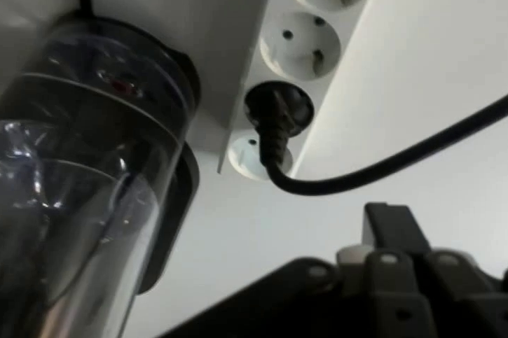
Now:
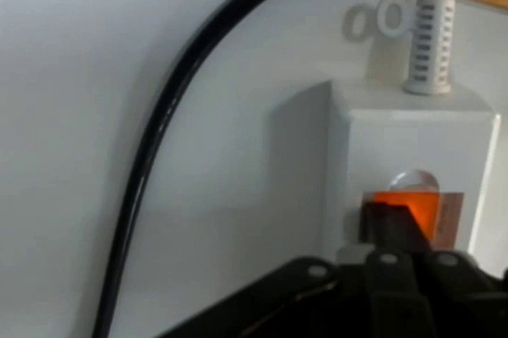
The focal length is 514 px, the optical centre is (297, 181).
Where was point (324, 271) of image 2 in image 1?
on the gripper
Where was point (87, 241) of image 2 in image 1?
out of view
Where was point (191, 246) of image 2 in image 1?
out of view
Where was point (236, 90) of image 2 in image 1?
out of view
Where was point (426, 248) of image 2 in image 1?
on the gripper
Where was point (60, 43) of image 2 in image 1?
out of view
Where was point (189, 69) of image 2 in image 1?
out of view
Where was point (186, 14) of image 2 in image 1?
out of view
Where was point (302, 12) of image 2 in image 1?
out of view
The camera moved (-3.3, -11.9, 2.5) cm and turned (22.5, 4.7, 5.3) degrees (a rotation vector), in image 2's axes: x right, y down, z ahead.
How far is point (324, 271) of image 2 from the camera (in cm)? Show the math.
Match in image 1: it moves with the camera, so can't triangulate
Estimated depth ≈ 12.0 cm
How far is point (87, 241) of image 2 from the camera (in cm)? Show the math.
Match in image 1: out of view, so can't triangulate
Estimated depth ≈ 21.6 cm
